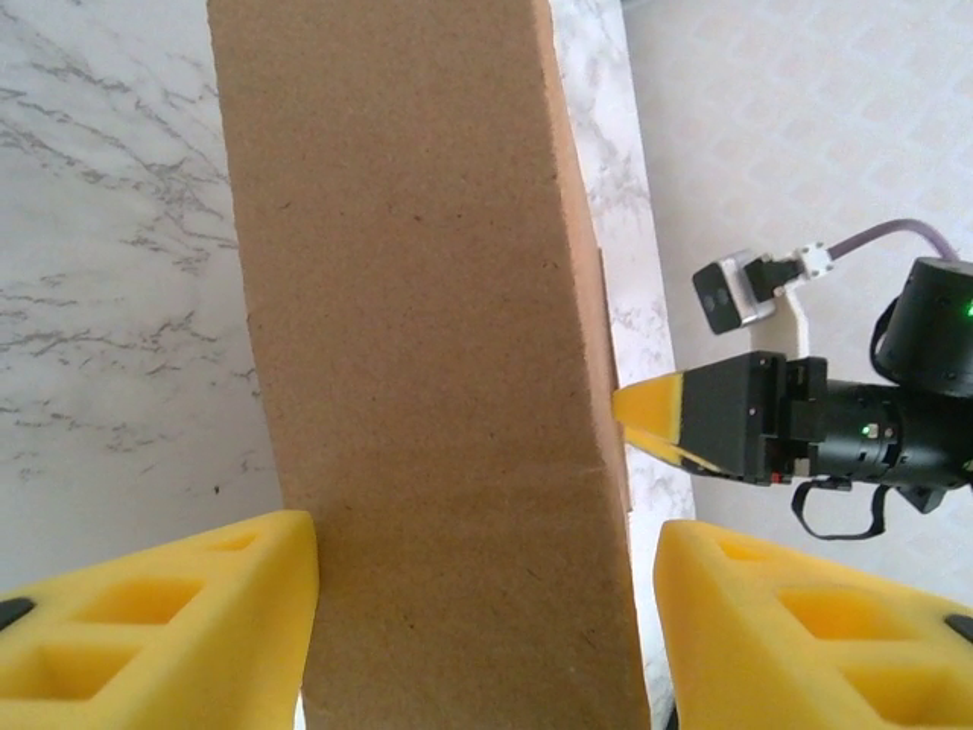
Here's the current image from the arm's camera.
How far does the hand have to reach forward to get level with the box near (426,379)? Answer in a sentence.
In the pointing direction, the distance still to close between the jaws and the box near (426,379) is 0.7 cm.
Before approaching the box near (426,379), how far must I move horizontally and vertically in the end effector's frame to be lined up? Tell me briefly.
It's 1.0 cm to the left and 2.7 cm up.
